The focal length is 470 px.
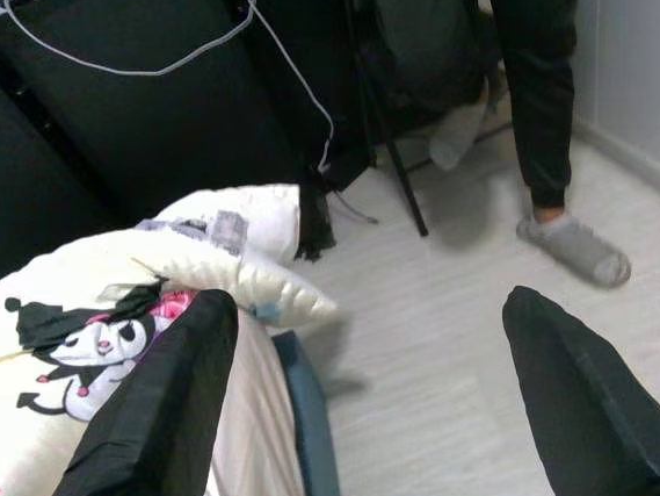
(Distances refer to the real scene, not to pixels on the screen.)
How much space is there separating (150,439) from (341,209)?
1.356 m

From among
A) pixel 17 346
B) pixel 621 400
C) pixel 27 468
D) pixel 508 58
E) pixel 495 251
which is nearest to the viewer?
pixel 621 400

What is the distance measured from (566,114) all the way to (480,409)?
0.559 metres

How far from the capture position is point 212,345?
89 mm

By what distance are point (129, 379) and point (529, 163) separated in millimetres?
977

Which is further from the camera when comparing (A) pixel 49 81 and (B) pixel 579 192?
(B) pixel 579 192

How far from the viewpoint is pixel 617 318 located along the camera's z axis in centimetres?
85.2

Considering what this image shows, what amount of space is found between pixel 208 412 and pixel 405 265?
1084mm

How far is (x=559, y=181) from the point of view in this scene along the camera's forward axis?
93.2 centimetres

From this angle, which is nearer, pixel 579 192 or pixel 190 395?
pixel 190 395

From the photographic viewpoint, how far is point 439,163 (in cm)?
111.8

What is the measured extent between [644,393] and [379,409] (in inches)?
34.45

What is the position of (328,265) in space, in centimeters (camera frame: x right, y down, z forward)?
(-0.3, 4.6, 125.0)

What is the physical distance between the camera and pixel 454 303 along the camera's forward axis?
1011mm

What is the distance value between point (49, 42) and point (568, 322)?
106.5cm

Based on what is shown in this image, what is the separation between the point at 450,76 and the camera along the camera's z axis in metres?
0.739

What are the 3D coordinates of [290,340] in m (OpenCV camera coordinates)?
(-0.069, 0.163, 0.835)

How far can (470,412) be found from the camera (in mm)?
828

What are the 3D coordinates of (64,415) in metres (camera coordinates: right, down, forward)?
(-0.259, 0.163, 0.464)

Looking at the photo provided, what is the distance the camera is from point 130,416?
65 millimetres

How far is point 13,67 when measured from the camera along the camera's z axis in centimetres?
91.7

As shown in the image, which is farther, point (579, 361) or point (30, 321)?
point (30, 321)

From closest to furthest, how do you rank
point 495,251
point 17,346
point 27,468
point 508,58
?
point 27,468, point 17,346, point 508,58, point 495,251
